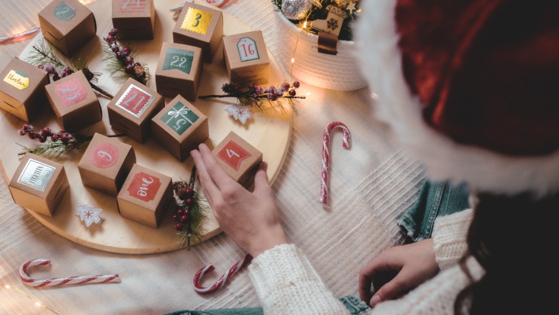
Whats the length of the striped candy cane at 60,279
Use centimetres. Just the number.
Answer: 12.8
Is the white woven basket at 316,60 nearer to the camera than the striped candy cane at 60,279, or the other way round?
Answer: striped candy cane
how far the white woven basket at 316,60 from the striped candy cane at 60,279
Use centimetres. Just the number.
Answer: 45.8
